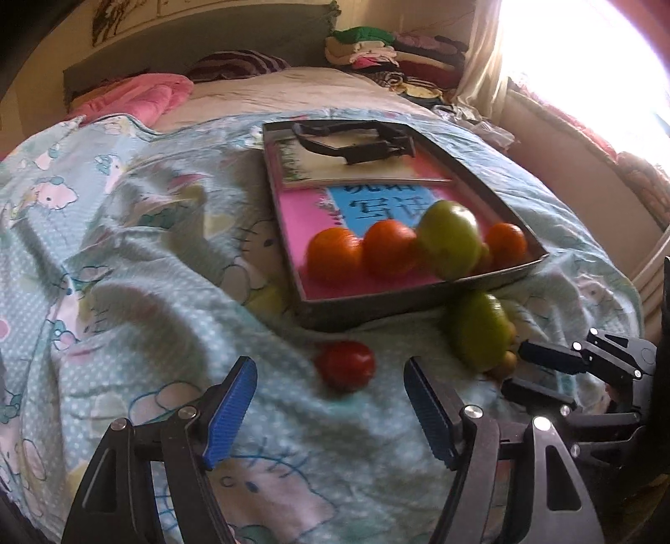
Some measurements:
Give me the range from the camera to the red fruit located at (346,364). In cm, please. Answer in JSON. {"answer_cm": 13.0}
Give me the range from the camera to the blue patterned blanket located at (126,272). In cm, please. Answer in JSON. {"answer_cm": 15.9}
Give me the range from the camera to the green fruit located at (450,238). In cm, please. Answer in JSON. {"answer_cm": 12.6}
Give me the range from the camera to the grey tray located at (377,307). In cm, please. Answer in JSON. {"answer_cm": 14.3}
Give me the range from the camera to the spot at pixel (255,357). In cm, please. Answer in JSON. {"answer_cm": 12.3}
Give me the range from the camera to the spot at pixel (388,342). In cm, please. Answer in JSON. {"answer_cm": 15.5}
